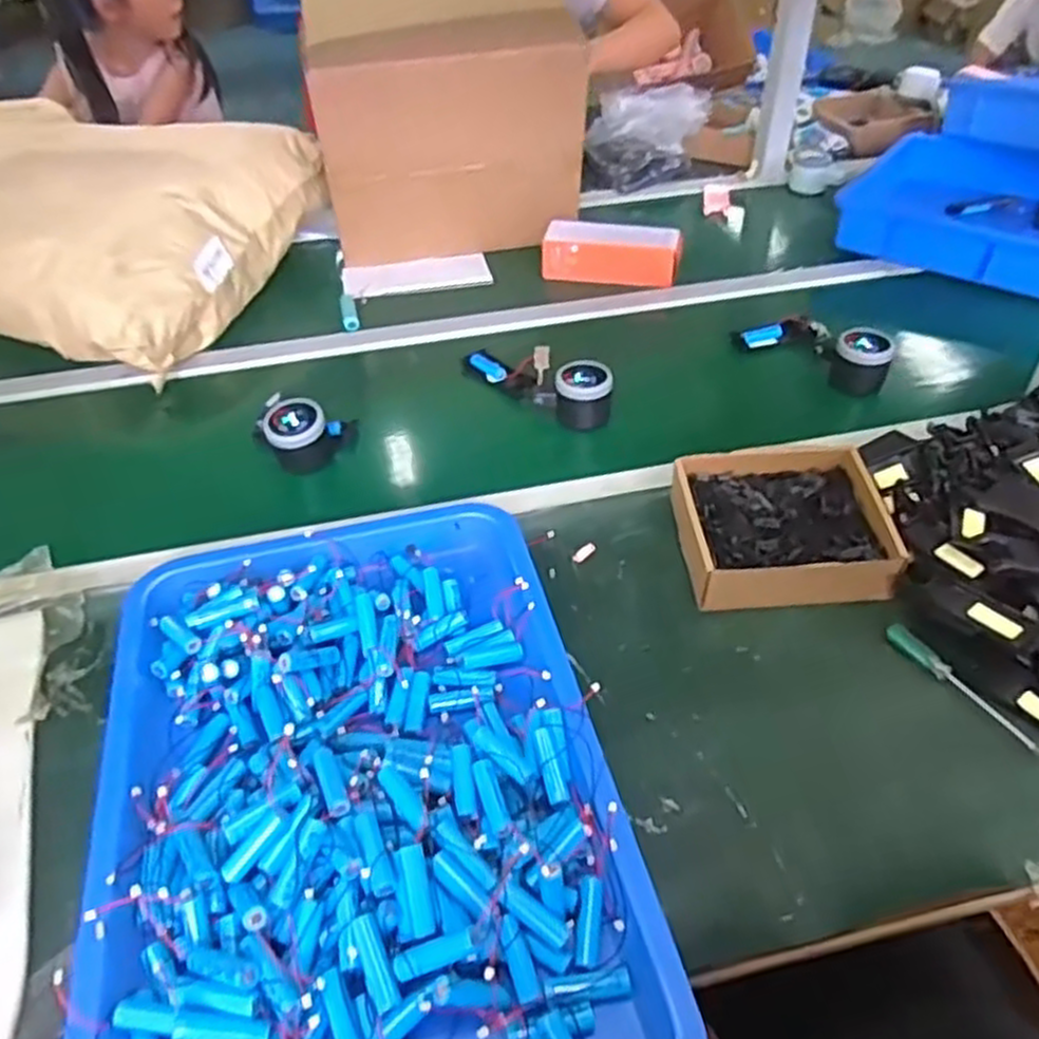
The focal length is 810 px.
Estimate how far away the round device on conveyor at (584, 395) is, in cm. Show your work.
Edges: (584, 359), (584, 432)
Physical size ≈ 7.6 cm
Apparent size = 432 - 359 = 73 px
Distance = focal length * physical size / apparent size = 810 * 7.6 / 73 = 84.3 cm
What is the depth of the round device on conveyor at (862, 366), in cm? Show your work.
Edges: (862, 327), (862, 397)
Physical size ≈ 7.7 cm
Apparent size = 397 - 327 = 70 px
Distance = focal length * physical size / apparent size = 810 * 7.7 / 70 = 89.1 cm
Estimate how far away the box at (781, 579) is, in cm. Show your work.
Edges: (675, 524), (896, 526)
Physical size ≈ 19.0 cm
Apparent size = sqrt((896 - 675)^2 + (526 - 524)^2) = 221 px
Distance = focal length * physical size / apparent size = 810 * 19.0 / 221 = 69.6 cm
